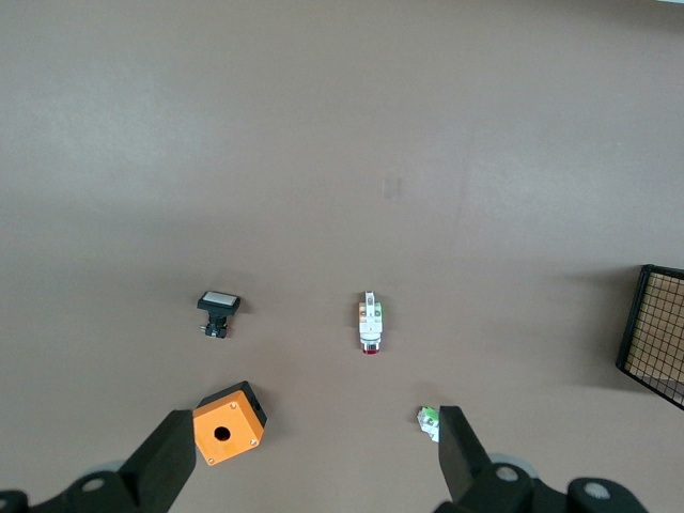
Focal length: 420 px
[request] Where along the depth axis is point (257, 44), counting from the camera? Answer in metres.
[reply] Approximately 0.525 m.
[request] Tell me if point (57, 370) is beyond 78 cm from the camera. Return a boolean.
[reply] False
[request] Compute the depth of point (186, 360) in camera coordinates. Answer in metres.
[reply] Approximately 0.598 m.
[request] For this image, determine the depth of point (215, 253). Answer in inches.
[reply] Approximately 22.5 in.
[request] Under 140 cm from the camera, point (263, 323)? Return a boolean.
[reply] True
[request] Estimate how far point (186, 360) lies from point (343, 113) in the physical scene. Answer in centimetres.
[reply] Approximately 41.1 cm.
